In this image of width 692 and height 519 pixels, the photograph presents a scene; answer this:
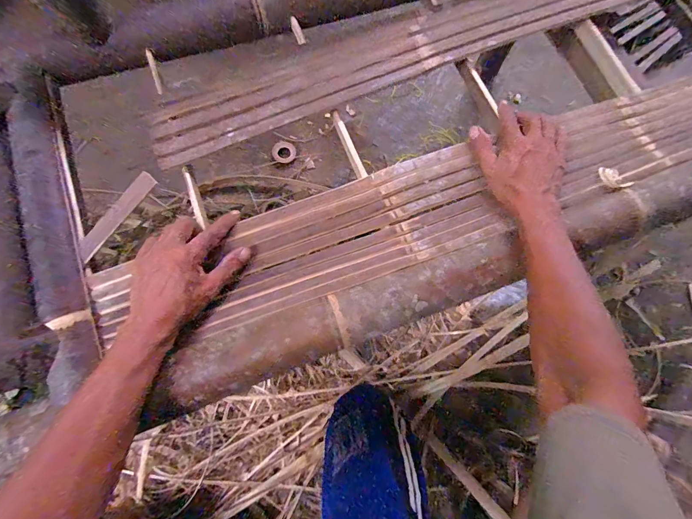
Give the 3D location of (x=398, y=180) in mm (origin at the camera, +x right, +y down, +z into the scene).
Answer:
(72, -109, 460)

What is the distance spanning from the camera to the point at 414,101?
3.114ft

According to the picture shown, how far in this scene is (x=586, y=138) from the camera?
48.7 centimetres

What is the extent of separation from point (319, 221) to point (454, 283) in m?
0.192

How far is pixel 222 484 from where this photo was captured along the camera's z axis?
66.8cm

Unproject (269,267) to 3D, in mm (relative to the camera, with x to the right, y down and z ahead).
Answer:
(-97, 9, 444)

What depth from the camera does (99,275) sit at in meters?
0.443

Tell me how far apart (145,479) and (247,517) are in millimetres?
197

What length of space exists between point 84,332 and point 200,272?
15.9cm

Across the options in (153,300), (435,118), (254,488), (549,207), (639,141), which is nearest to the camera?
(153,300)

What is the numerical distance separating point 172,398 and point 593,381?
16.97 inches

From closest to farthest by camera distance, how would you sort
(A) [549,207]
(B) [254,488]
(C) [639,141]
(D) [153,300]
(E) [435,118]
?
(D) [153,300]
(A) [549,207]
(C) [639,141]
(B) [254,488]
(E) [435,118]

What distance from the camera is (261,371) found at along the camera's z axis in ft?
1.318

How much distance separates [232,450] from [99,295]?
1.386ft

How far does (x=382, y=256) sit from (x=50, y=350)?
402 millimetres

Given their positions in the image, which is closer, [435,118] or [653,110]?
[653,110]

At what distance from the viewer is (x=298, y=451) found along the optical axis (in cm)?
68.8

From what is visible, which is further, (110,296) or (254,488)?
(254,488)

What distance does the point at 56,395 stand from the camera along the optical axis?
1.287 ft

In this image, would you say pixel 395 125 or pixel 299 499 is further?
pixel 395 125

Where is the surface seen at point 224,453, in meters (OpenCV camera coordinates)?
(-0.233, 0.373, 0.683)

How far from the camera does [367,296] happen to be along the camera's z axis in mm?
424

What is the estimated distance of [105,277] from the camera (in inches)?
17.50
